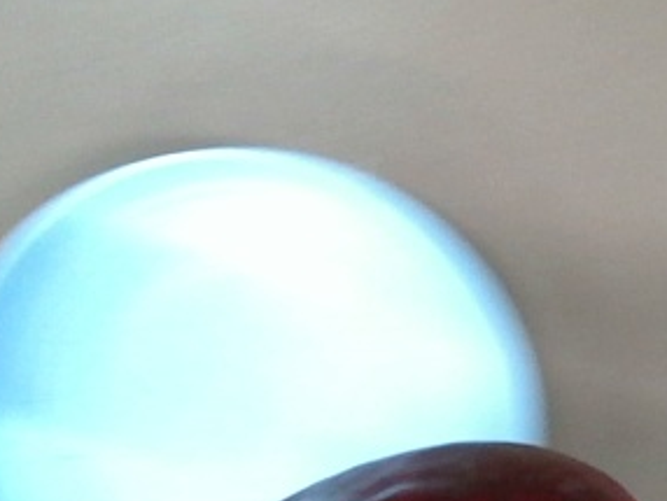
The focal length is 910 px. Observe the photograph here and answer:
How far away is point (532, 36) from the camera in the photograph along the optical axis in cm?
31.4

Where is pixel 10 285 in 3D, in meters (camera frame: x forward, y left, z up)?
(0.323, 0.105, -0.013)

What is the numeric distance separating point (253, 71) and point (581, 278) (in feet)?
0.448

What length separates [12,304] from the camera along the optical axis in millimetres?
325

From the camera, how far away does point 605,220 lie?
1.044ft

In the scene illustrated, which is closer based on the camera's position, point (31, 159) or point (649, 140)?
point (649, 140)

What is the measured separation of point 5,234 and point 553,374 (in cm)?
20.1

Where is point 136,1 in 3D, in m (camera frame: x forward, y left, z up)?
(0.327, 0.064, 0.083)

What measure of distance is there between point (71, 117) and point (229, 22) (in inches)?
2.51

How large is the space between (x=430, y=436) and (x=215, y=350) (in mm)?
82

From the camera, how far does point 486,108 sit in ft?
1.045

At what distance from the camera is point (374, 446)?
32.6cm

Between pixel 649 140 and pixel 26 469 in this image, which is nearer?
pixel 649 140

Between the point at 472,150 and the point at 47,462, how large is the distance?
18.7cm

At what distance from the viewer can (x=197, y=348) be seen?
0.330 metres

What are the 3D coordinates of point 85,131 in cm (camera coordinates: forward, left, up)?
(33.4, 8.3, 4.0)

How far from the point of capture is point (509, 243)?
0.323 meters

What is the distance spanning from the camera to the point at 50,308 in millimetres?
327

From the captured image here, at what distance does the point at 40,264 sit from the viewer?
12.68 inches

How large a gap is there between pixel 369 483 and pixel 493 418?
0.596ft
